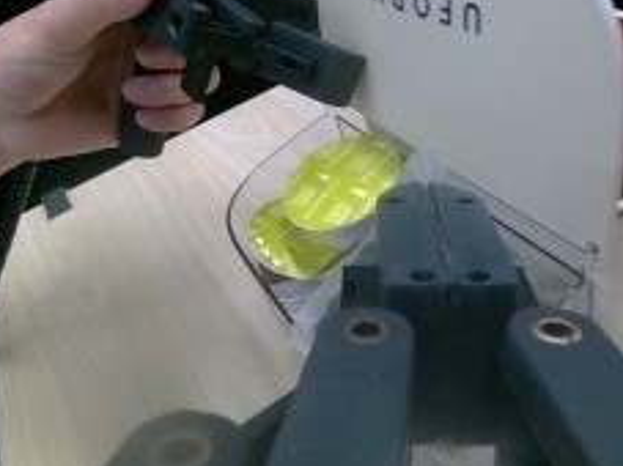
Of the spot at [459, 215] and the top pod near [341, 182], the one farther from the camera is the top pod near [341, 182].
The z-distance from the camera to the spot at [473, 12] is 171 millimeters.
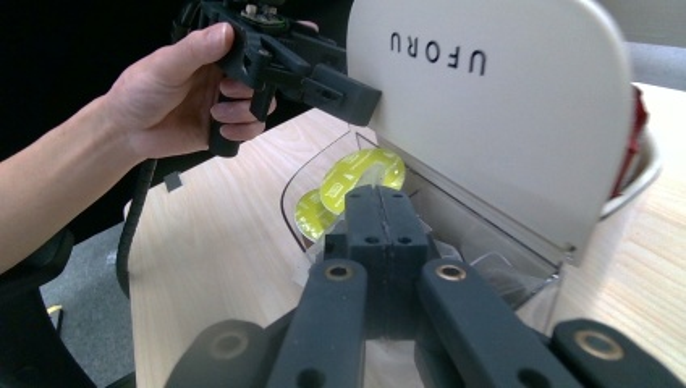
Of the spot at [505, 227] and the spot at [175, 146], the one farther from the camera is the spot at [175, 146].
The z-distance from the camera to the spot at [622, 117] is 98 millimeters.
